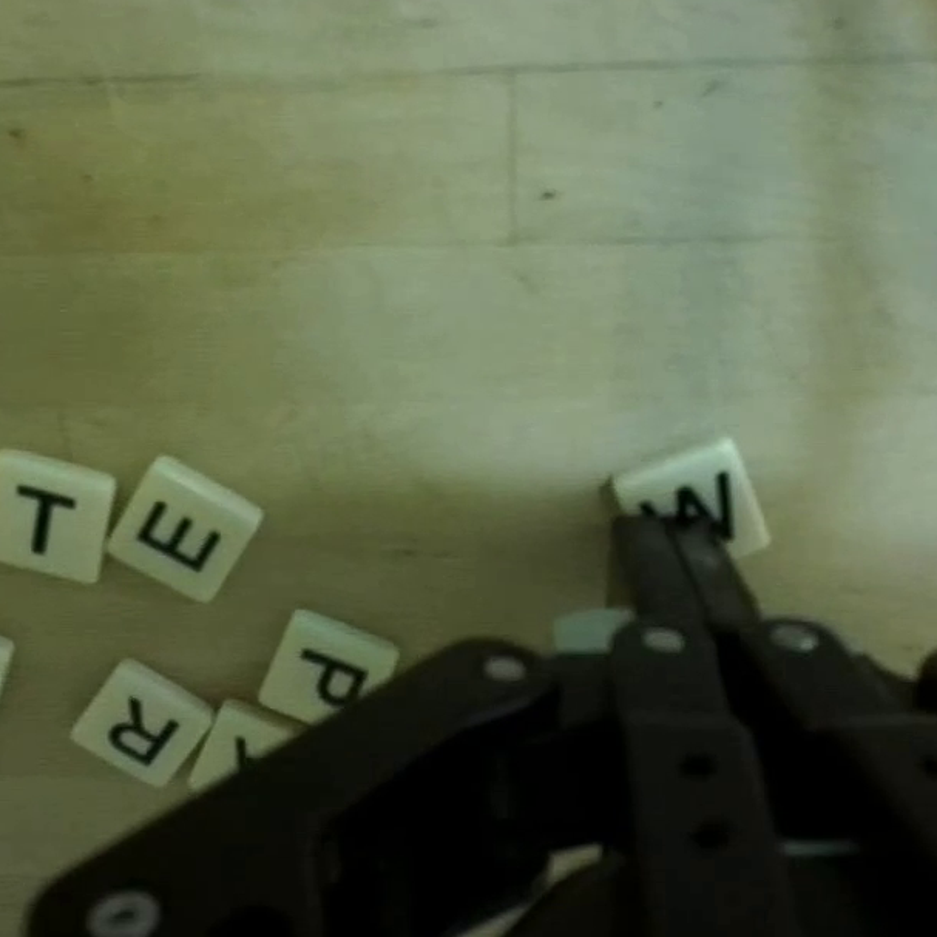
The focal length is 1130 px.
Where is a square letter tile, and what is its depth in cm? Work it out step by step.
Location: (186, 530)
Endpoints: (130, 501), (237, 560)
Apparent size = √((237 - 130)² + (560 - 501)²) = 122 px
Actual size ≈ 1.9 cm
Distance = focal length · actual size / apparent size = 1130 · 1.9 / 122 = 17.6 cm
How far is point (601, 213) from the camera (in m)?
0.157
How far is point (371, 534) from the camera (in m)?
0.180
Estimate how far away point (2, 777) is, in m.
0.202
